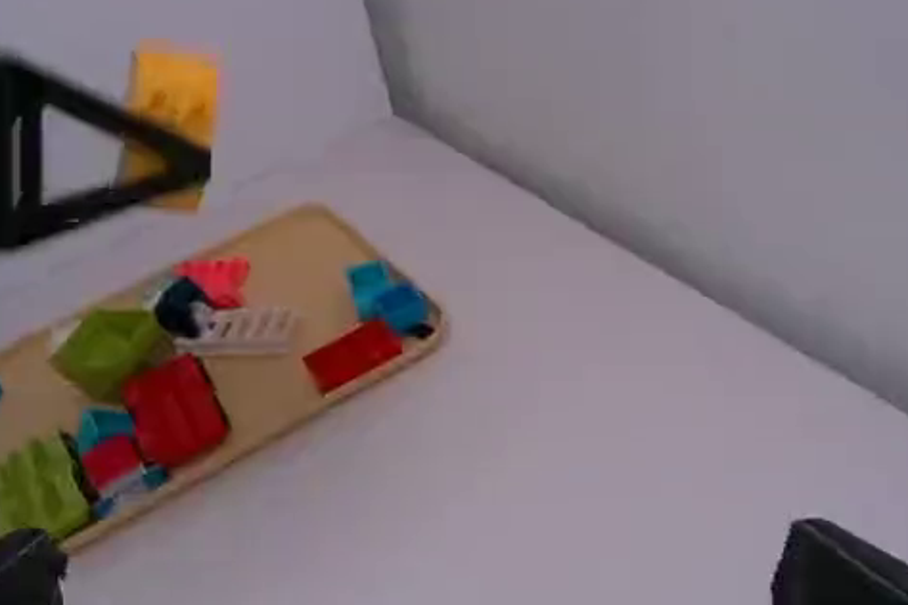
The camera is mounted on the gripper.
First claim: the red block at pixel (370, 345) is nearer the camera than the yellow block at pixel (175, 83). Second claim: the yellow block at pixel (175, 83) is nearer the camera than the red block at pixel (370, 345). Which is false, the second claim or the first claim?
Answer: The first claim
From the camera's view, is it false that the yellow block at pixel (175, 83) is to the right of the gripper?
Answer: Yes
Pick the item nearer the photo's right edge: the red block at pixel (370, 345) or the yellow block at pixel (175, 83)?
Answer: The red block
